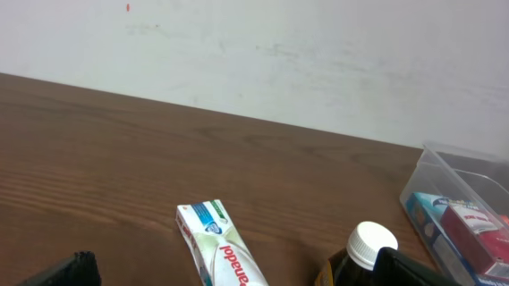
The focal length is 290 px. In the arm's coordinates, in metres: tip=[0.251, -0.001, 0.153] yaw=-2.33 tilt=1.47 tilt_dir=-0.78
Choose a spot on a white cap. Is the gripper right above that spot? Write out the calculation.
White cap: at (371, 237)
Spot straight below the gripper: below the picture
Gap right in the picture ~ 0.115 m
Gap up in the picture ~ 0.084 m
Picture right, in the arm's axes = (cos(yaw), sin(yaw)) = (cos(-2.33), sin(-2.33)) = (-0.688, -0.725)
Picture up, in the arm's axes = (-sin(yaw), cos(yaw)) = (0.725, -0.688)
Move = gap right * picture right + gap up * picture up = 0.115 * (-0.688, -0.725) + 0.084 * (0.725, -0.688) = (-0.018, -0.141) m
Target = tip + move = (0.251, -0.001) + (-0.018, -0.141) = (0.233, -0.142) m
Length of the move = sqrt((-0.018)**2 + (-0.141)**2) = 0.142 m
Lined up (within 0.02 m)? 0.142 >= 0.02, so no
